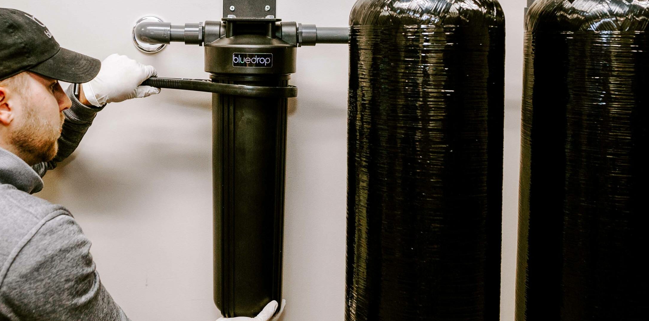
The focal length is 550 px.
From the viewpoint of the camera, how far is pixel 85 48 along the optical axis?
43.8 inches

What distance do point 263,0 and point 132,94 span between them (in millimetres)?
296

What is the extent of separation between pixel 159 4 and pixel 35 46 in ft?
1.05

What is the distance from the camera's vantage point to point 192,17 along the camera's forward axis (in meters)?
1.12

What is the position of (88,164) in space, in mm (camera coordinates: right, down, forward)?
(-484, 9, 1157)

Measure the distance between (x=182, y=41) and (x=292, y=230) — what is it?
1.50 ft

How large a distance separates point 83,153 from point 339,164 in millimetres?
528

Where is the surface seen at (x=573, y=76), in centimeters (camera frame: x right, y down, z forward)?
(32, -11, 71)

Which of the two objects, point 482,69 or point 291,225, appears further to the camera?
point 291,225

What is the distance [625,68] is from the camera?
2.20ft

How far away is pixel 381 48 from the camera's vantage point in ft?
2.28

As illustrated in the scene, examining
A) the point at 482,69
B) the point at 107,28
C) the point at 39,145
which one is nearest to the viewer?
the point at 482,69

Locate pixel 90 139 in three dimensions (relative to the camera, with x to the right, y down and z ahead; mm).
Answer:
(-477, -44, 1148)

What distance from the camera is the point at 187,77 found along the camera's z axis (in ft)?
3.73

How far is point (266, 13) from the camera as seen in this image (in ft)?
3.21

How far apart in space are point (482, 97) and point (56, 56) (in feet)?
2.12

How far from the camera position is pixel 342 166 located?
1193 millimetres

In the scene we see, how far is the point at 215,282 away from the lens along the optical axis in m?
1.06

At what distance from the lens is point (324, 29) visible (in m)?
1.00

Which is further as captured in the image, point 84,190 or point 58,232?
point 84,190

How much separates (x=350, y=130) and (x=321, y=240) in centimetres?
49

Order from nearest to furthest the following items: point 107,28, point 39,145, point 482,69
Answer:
point 482,69 < point 39,145 < point 107,28

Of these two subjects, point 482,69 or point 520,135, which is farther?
point 520,135
